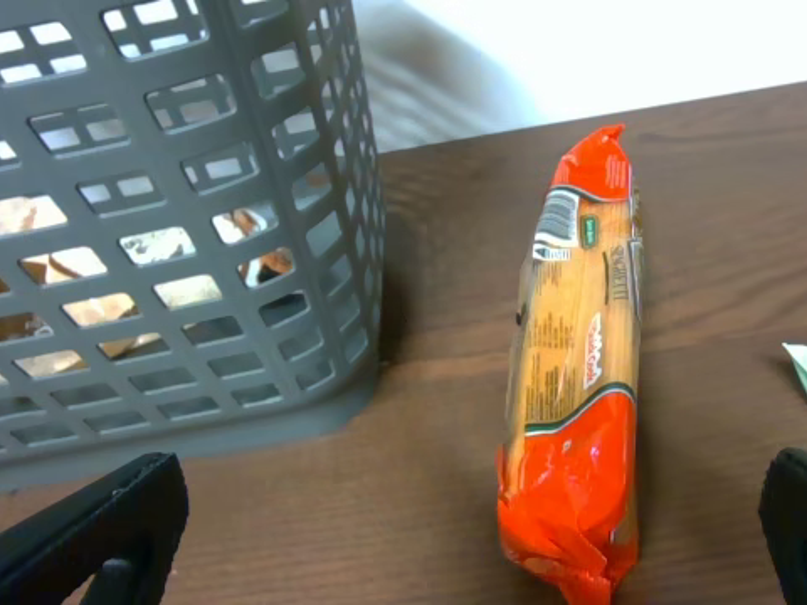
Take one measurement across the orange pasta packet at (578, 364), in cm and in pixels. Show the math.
Actual size ≈ 6.0 cm
Edge pixels: (511, 363), (635, 365)
Size in the image = sqrt((635 - 511)^2 + (365 - 363)^2) = 124 px
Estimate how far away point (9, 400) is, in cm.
24.1
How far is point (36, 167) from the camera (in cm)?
16.9
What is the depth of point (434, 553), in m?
0.240
